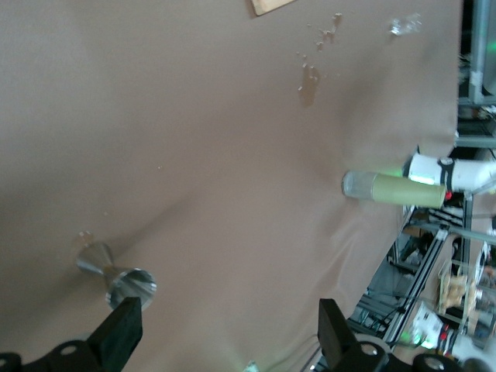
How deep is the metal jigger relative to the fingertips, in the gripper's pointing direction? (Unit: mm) 138
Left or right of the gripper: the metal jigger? left
